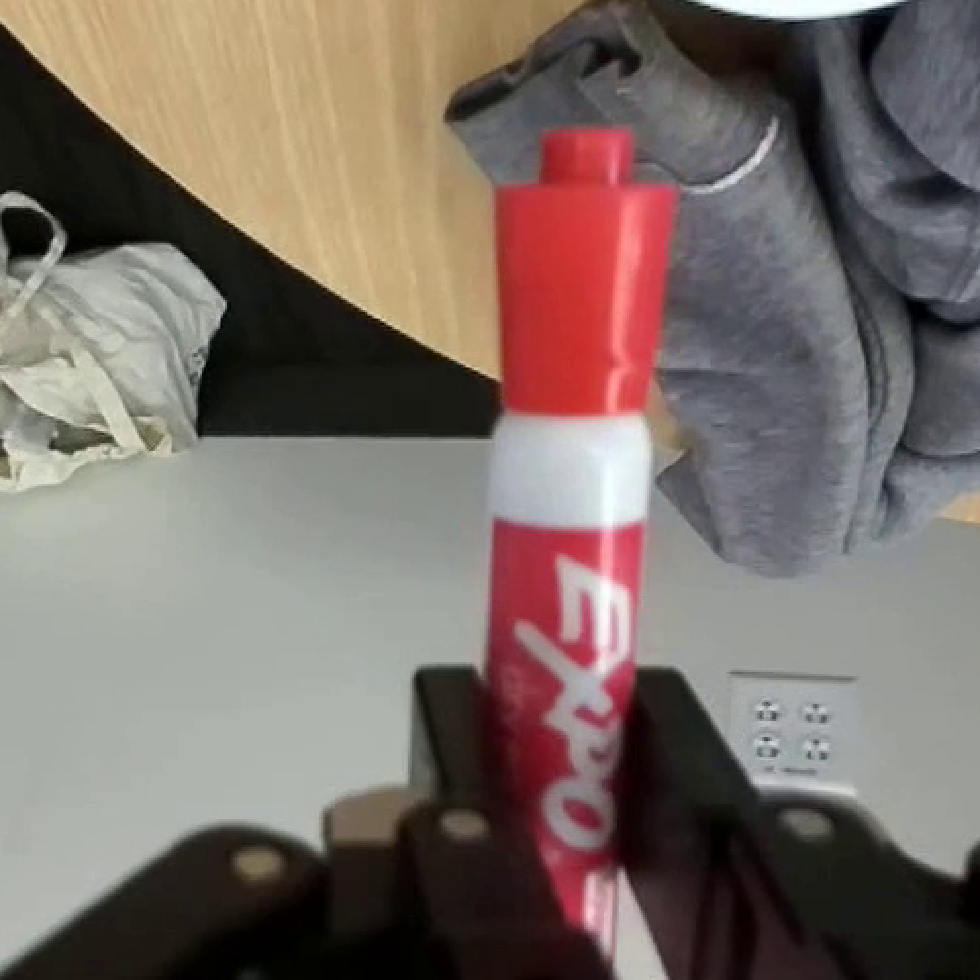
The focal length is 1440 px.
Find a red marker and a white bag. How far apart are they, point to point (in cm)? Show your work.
Red marker: pixel (581, 220), depth ~ 13.8 cm
White bag: pixel (59, 347), depth ~ 154.7 cm
Offset in the image plane ~ 36.0 cm
Depth offset = 154.7 - 13.8 = 140.9 cm
Total distance = sqrt(offset in the image plane**2 + depth offset**2) = sqrt(36.0**2 + 140.9**2) = 145.4 cm
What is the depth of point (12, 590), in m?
1.691
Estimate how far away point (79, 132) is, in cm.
143.5
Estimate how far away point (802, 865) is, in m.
0.121
